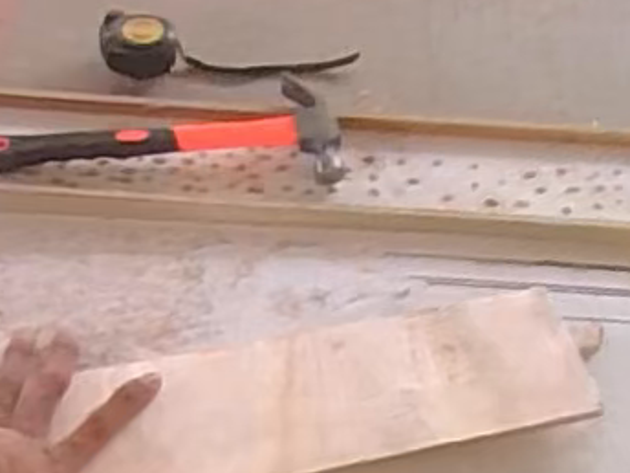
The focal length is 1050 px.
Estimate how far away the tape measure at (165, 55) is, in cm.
90.3
